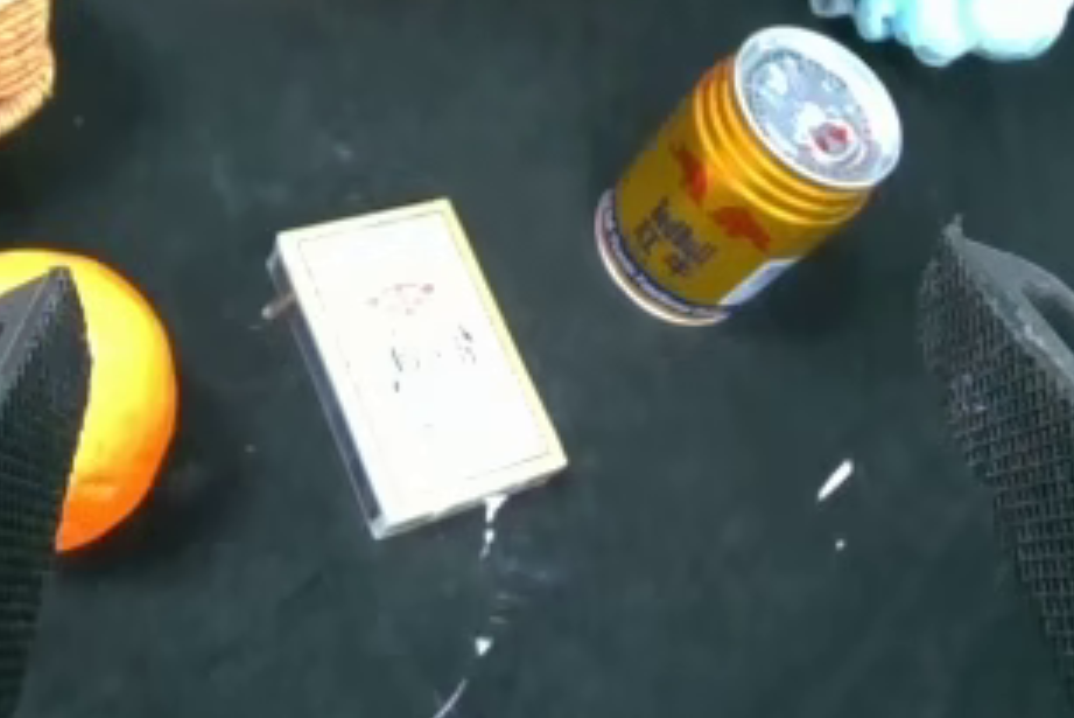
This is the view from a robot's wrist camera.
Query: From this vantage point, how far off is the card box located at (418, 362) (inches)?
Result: Approx. 13.6 inches
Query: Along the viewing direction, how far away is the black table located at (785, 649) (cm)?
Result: Approx. 36.2 centimeters
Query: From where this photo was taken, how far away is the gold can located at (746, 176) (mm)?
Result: Approx. 346 millimeters
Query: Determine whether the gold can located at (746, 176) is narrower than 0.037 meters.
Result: No
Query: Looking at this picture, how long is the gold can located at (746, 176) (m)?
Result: Approx. 0.107 meters
